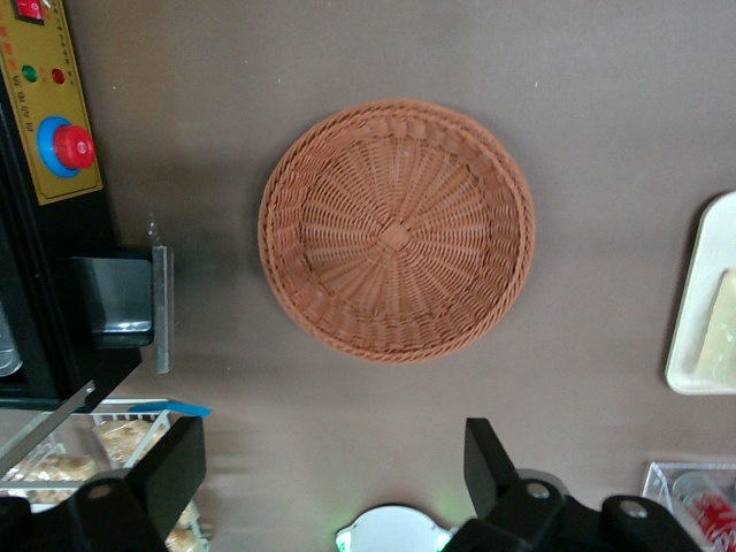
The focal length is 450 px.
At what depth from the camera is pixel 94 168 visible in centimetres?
49.2

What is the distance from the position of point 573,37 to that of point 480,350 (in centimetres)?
36.7

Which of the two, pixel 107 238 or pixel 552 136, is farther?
pixel 107 238

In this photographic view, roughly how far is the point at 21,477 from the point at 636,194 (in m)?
0.80

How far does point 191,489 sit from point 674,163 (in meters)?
0.55

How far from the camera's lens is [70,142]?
430mm

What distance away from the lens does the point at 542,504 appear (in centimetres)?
10.0

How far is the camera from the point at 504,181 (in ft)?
1.46

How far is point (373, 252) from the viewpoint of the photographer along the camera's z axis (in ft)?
1.72

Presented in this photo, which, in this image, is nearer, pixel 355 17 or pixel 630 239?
pixel 355 17

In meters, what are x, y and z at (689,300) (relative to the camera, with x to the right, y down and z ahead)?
(0.383, 0.023, 0.534)

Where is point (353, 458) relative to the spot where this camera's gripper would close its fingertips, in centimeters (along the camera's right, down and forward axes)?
(-1.4, 21.3, 50.7)

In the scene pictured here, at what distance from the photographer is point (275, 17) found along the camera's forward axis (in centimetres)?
44.8

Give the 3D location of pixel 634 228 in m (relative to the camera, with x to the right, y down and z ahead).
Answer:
(0.302, -0.062, 0.509)

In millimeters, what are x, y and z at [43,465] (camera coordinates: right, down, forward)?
(-415, 232, 562)

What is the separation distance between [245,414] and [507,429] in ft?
1.24

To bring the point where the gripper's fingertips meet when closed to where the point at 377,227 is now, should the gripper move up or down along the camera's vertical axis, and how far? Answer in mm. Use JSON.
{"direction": "up", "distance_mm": 115}

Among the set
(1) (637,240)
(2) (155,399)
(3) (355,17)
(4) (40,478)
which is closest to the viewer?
(3) (355,17)

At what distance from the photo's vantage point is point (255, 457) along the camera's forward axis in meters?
0.68

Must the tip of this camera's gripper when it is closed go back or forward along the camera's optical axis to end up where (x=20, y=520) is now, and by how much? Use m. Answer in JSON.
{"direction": "back", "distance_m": 0.065}

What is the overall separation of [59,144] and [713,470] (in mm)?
911

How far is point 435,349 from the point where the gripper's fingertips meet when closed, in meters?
0.37

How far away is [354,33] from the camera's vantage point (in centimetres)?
44.9

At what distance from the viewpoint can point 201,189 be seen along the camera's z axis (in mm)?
521

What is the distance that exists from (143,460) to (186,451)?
0.055 feet

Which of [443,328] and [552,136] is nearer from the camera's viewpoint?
[552,136]

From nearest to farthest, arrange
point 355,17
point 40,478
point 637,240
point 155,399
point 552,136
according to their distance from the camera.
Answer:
1. point 355,17
2. point 552,136
3. point 637,240
4. point 40,478
5. point 155,399
